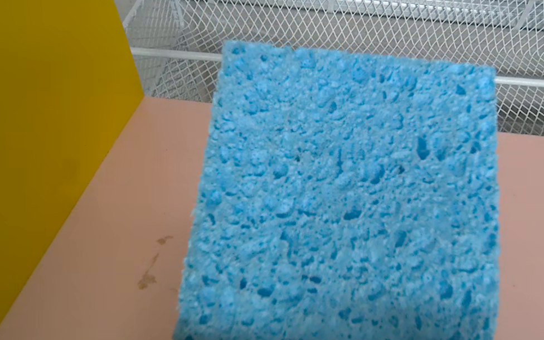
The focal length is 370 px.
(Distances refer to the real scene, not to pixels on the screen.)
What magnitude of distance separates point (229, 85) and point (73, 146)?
0.314 ft

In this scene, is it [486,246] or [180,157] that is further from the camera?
[180,157]

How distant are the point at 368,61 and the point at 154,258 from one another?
0.328ft

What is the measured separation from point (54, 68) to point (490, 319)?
0.479 feet

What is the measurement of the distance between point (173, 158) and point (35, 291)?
6.5 cm

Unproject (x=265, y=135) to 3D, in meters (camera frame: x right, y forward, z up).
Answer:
(-0.001, 0.076, 0.007)

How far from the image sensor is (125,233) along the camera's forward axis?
0.15 meters

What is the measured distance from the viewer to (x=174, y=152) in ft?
0.57

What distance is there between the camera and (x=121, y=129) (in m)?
0.18

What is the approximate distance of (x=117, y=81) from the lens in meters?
0.18

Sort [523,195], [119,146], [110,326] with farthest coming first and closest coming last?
[119,146] → [523,195] → [110,326]

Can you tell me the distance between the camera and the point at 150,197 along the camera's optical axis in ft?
0.52

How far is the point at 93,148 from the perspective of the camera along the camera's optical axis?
0.16 m

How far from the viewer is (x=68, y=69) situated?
0.14m

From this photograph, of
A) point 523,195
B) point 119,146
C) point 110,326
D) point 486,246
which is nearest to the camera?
point 486,246

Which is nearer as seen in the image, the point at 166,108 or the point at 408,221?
the point at 408,221

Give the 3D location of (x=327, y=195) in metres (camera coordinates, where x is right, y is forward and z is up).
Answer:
(0.011, 0.072, -0.005)

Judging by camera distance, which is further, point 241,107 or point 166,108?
point 166,108

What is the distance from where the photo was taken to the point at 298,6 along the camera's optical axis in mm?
297

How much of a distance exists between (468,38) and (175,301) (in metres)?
0.29

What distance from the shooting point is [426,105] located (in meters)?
0.07

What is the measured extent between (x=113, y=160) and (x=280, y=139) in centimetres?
11.7

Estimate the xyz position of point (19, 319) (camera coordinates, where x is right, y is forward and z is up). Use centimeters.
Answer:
(-7.4, 12.6, -4.2)
